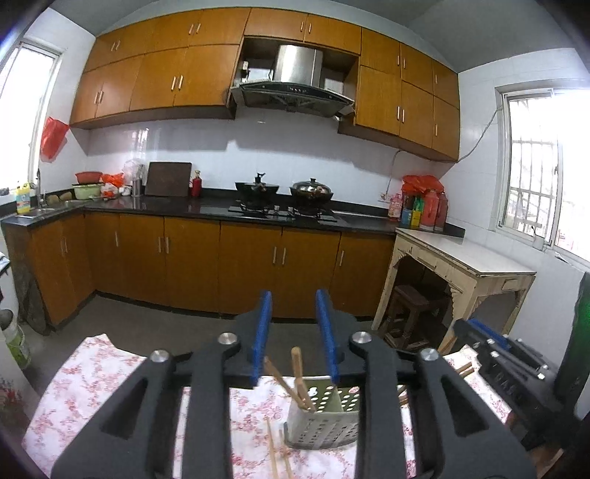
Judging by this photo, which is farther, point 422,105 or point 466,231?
point 466,231

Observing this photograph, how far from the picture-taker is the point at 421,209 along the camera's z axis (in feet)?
5.958

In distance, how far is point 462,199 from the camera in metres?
1.611

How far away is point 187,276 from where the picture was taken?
139.1cm

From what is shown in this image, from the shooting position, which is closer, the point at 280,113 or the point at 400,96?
the point at 400,96

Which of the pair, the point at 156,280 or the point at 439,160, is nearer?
the point at 156,280

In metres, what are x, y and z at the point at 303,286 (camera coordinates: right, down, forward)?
(0.061, 0.314, 1.521)

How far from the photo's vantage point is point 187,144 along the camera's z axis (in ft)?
5.447

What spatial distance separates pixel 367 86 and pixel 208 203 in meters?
1.497

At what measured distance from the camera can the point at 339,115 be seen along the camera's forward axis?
5.550 ft

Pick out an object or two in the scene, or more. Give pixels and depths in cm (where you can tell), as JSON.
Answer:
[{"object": "steel range hood", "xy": [295, 87], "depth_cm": 124.0}, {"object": "barred window", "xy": [538, 162]}, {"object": "black countertop", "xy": [207, 211], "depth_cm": 136.4}]

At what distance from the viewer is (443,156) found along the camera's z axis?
1.655 m

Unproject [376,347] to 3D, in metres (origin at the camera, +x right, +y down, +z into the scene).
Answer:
(0.031, 0.041, 0.076)

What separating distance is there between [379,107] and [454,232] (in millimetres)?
1259

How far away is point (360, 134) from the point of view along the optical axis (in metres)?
1.699

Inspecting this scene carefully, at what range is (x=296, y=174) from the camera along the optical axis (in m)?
1.851

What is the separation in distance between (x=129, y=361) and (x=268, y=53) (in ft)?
6.995

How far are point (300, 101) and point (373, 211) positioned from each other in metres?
1.167
